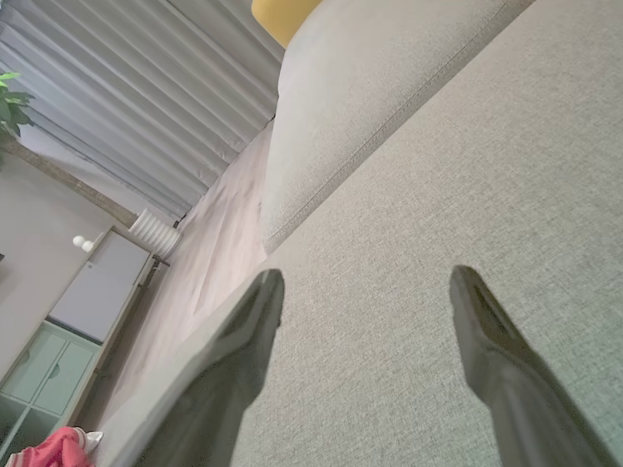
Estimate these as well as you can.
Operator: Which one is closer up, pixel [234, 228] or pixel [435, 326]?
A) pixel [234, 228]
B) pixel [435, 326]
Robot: B
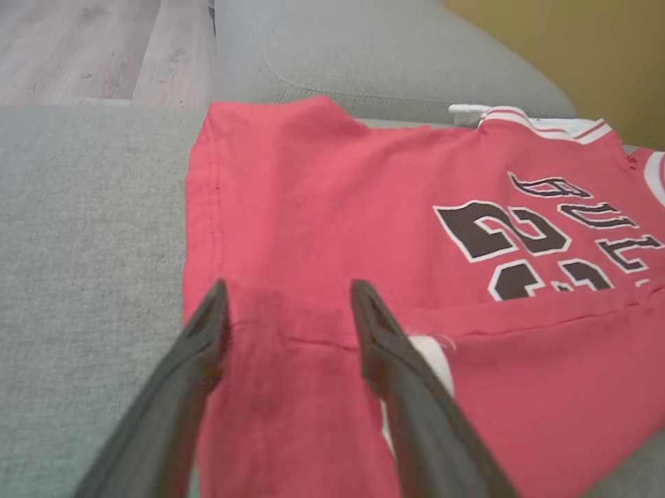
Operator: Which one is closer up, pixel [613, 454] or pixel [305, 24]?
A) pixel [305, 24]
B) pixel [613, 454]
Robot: B
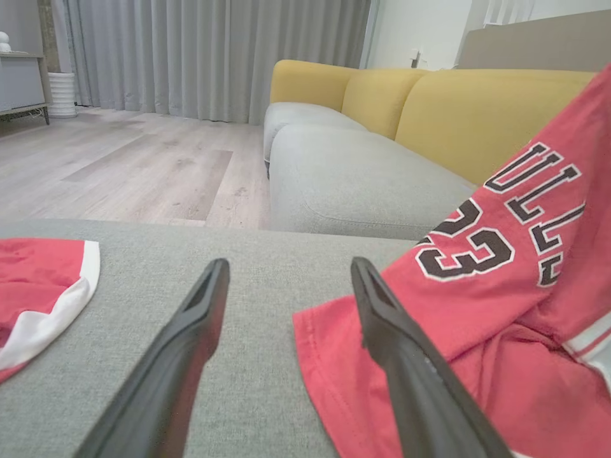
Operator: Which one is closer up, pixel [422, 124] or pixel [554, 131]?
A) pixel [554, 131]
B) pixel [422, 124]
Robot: A
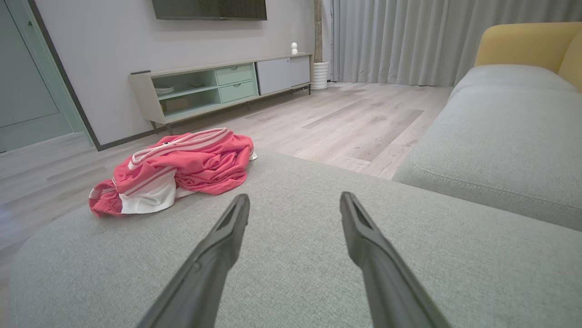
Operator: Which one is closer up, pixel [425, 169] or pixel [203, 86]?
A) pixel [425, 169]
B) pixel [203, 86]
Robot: A
